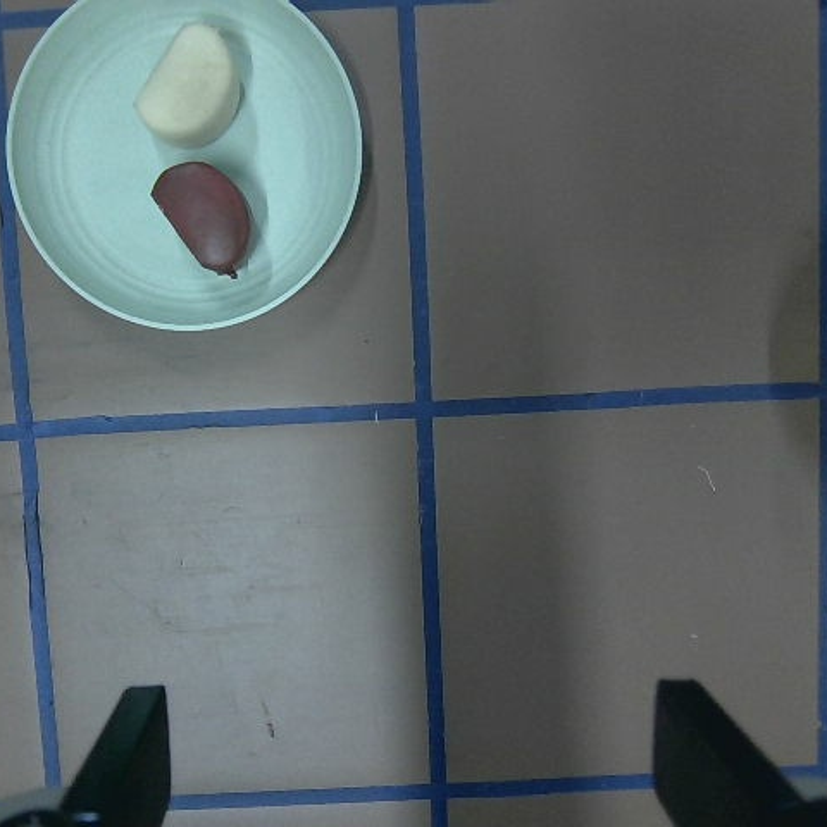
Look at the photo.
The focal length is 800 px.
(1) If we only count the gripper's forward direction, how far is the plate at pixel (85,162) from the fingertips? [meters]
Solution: 0.327m
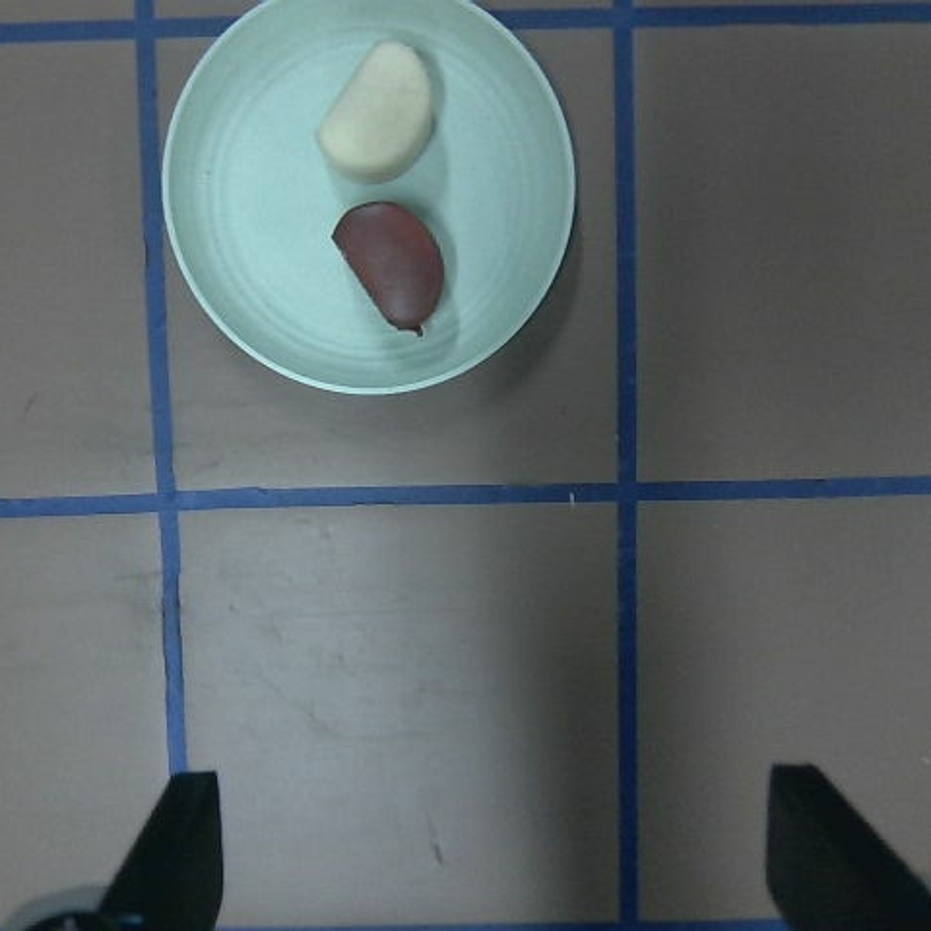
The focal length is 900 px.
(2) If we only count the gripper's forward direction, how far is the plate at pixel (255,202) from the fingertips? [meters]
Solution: 0.315m
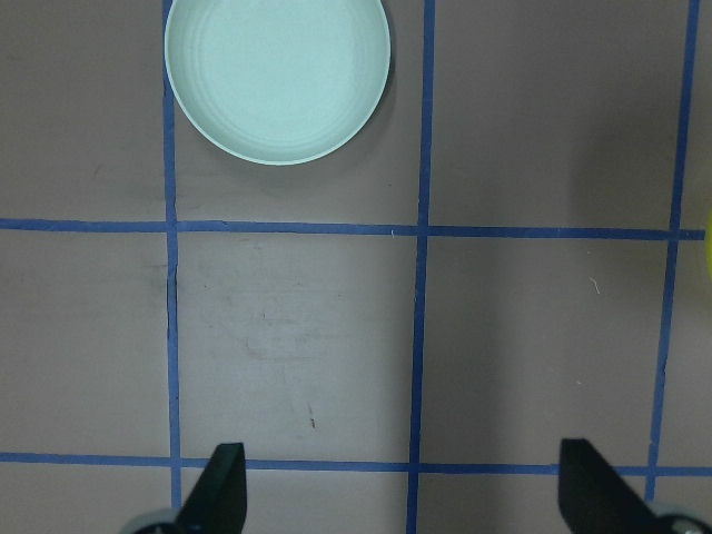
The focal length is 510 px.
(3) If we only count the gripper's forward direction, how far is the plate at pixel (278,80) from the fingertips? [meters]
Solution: 0.337m
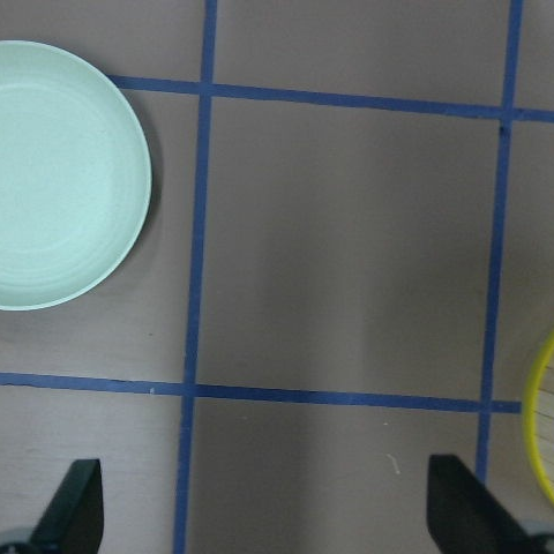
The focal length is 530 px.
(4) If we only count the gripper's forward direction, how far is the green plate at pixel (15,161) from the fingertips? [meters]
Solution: 0.270m
